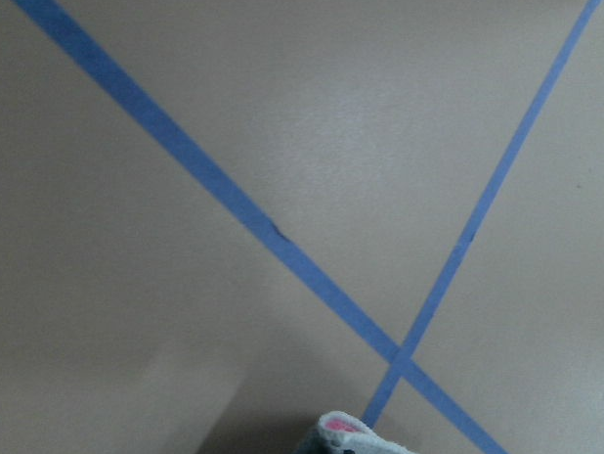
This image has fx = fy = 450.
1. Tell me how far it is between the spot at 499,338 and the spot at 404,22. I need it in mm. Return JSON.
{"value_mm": 191}
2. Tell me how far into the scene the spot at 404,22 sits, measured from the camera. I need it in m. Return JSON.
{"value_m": 0.239}
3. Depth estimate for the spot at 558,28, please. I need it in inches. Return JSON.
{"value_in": 12.7}
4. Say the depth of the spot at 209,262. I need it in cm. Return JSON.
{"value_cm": 18.0}
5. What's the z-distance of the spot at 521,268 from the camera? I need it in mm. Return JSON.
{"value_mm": 290}
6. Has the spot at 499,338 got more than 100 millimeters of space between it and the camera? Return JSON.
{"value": true}
